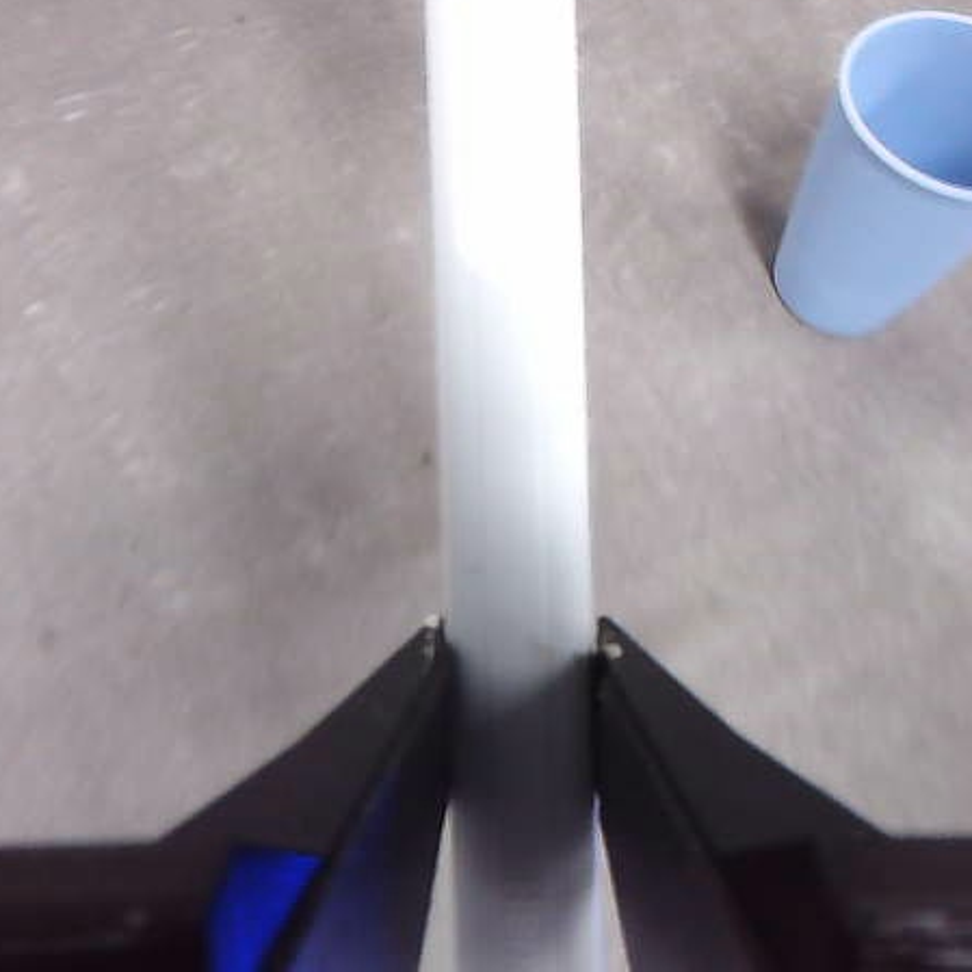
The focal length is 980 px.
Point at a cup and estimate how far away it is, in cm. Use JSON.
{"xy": [949, 128], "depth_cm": 38.2}
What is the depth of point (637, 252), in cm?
43.3
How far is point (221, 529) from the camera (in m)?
0.363
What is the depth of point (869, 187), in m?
0.339
